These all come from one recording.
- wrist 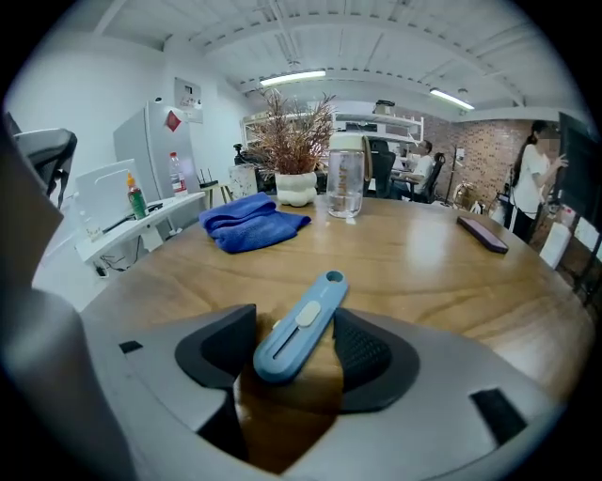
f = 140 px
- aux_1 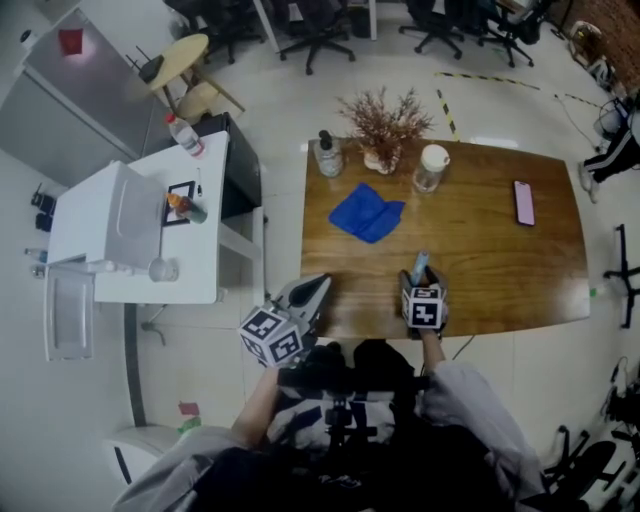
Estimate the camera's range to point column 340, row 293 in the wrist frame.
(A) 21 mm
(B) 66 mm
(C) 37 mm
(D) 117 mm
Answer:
D
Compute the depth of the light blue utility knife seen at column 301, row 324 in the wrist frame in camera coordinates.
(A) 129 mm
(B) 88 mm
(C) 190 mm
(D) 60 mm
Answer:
B
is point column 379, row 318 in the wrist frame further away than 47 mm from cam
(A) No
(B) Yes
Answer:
B
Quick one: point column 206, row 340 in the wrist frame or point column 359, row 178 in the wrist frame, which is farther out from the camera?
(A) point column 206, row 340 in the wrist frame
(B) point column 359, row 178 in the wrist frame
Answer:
B
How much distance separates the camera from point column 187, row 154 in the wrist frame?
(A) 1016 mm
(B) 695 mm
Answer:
A
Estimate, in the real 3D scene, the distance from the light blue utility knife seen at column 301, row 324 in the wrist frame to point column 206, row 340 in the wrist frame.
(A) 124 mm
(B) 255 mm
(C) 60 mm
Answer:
C
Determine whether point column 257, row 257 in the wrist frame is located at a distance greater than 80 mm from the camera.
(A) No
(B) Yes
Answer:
B
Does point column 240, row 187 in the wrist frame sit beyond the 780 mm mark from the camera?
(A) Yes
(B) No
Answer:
B
